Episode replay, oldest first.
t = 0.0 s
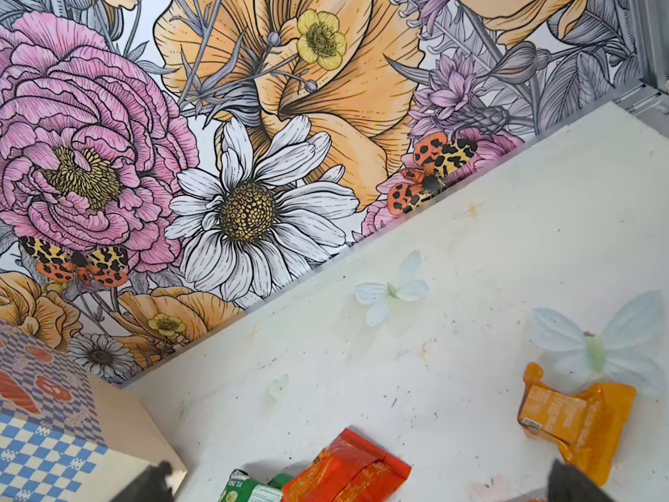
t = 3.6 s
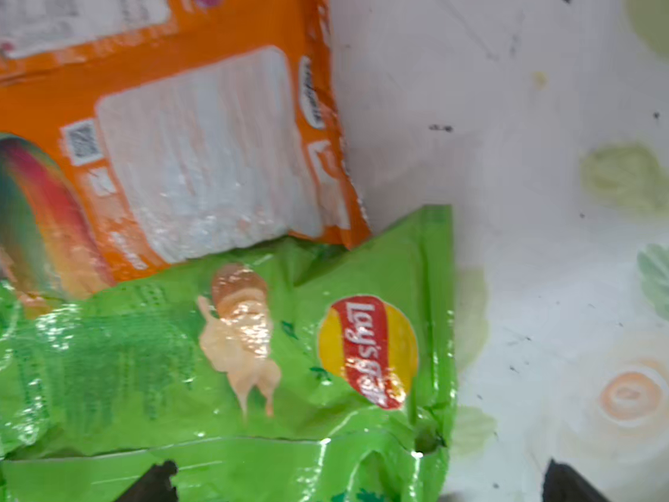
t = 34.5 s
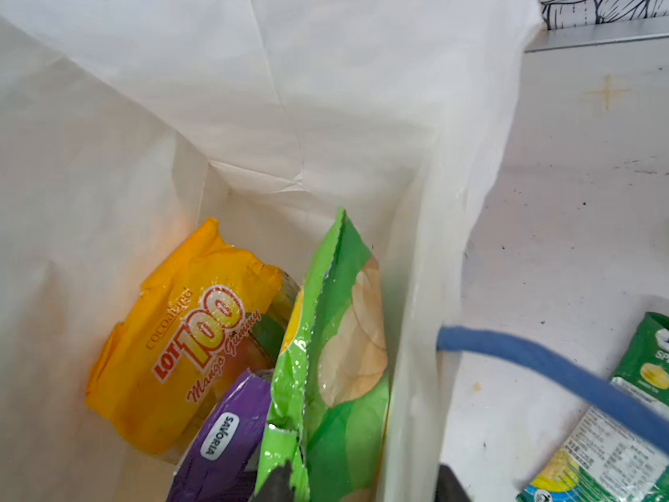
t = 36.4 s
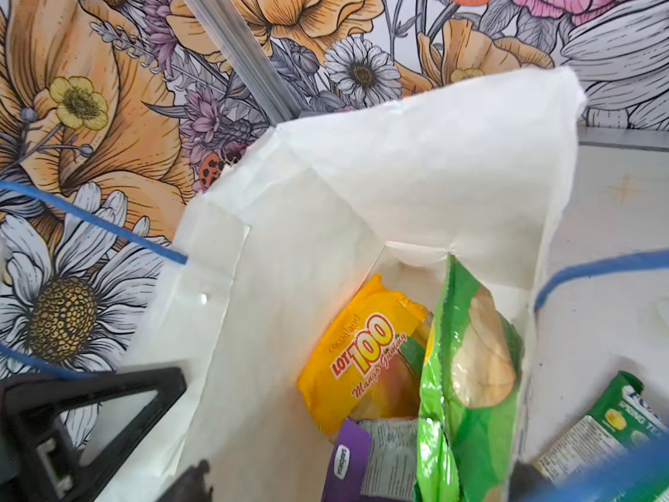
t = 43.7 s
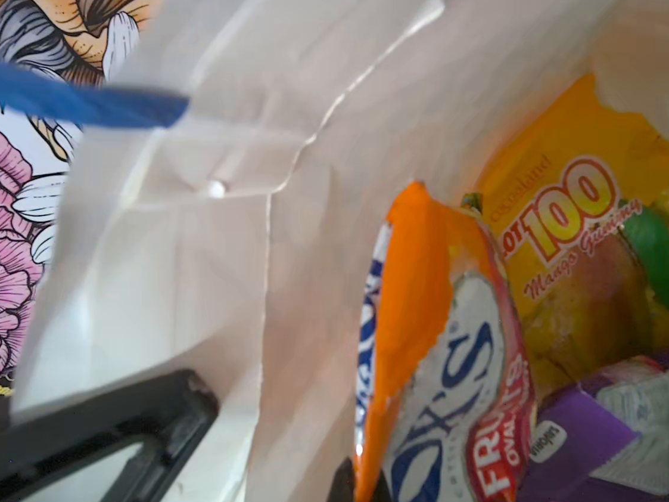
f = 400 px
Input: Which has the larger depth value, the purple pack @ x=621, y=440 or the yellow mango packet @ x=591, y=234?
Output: The yellow mango packet lies farther out.
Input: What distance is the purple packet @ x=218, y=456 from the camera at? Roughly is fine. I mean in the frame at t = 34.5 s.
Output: Its depth is about 177 millimeters.
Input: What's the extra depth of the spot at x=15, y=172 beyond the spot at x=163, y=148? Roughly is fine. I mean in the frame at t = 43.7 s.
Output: by 312 millimeters
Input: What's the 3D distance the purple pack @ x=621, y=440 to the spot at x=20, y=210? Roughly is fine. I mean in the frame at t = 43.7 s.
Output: Somewhere around 491 millimeters.
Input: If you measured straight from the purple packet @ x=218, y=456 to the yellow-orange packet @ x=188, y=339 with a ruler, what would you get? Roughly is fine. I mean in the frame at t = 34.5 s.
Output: ~63 millimeters
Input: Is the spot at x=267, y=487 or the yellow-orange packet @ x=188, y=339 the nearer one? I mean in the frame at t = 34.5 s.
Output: The spot at x=267, y=487 is the nearer one.
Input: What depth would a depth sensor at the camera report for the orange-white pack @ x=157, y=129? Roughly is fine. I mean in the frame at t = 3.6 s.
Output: About 130 millimeters from the camera.
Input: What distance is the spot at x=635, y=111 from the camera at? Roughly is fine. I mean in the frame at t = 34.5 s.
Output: Somewhere near 329 millimeters.
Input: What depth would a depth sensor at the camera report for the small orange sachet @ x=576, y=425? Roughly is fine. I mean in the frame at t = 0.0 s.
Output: Estimated at 276 millimeters.
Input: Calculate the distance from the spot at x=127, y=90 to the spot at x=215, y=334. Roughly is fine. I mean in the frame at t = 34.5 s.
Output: They're about 118 millimeters apart.
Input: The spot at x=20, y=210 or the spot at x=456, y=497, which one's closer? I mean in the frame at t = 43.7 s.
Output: Closer: the spot at x=456, y=497
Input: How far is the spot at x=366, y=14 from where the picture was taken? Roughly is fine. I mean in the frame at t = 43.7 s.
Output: The depth is 77 millimeters.
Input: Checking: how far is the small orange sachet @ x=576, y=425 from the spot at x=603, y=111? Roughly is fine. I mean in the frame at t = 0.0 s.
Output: 383 millimeters
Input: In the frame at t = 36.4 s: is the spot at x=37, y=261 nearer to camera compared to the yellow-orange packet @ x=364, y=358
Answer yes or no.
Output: No.
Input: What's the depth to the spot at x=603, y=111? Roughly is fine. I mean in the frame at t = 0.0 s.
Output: 483 millimeters.
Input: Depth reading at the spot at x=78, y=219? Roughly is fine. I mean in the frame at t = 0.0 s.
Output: I'd estimate 628 millimeters.
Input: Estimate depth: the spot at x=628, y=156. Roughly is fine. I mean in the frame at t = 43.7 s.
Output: That's 193 millimeters.
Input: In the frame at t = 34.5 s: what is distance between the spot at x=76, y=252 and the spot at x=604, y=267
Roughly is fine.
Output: Around 348 millimeters.
